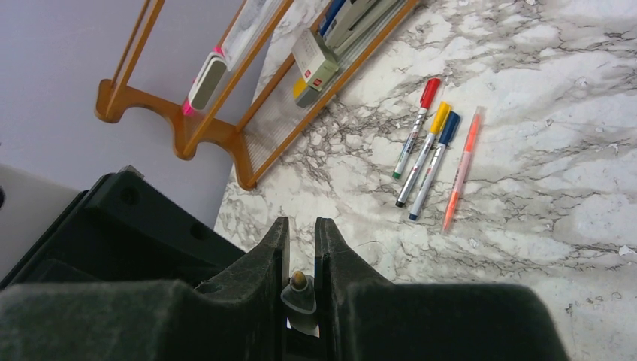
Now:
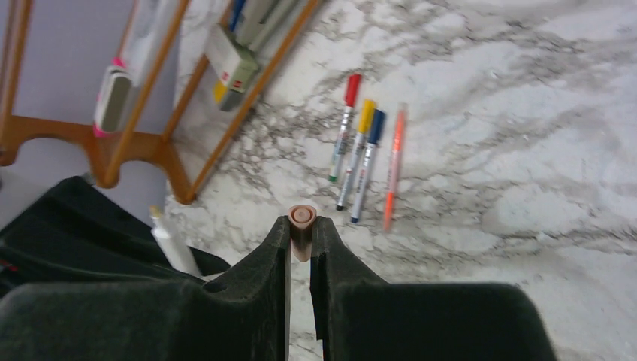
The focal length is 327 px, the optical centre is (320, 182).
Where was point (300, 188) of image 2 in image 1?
[361, 183]
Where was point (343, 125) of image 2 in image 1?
[415, 125]
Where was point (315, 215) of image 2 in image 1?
moved
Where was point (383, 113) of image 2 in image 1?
[458, 116]
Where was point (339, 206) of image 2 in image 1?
[400, 202]
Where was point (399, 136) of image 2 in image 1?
[472, 139]
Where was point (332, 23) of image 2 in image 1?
[418, 33]
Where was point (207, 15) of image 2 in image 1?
[298, 24]
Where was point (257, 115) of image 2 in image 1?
[330, 113]
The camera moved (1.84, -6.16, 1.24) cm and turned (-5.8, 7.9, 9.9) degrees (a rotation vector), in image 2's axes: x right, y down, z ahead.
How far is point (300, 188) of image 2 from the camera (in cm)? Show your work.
Match in image 1: (361, 183)
Lens distortion: small
With the camera's turn undone = (361, 183) rotated by (5.8, -7.9, -9.9) degrees = (313, 147)
Disparity in y = 147 − 188 = -41 px
Pixels from centre = 147 − 182 = -35 px
Depth = (focal length × move down − pixels from centre × move ahead) / disparity = (327 × (-6.16) − (-35) × 1.24) / (-41) = (-2014.32 − (-43.4)) / (-41) = -1970.92 / (-41) = 48.1 cm
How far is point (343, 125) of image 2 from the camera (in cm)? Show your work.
Match in image 1: (415, 125)
Lens distortion: small
With the camera's turn undone = (415, 125) rotated by (5.8, -7.9, -9.9) degrees = (356, 81)
Disparity in y = 81 − 125 = -44 px
Pixels from centre = 81 − 182 = -101 px
Depth = (focal length × move down − pixels from centre × move ahead) / disparity = (327 × (-6.16) − (-101) × 1.24) / (-44) = (-2014.32 − (-125.24)) / (-44) = -1889.08 / (-44) = 42.9 cm
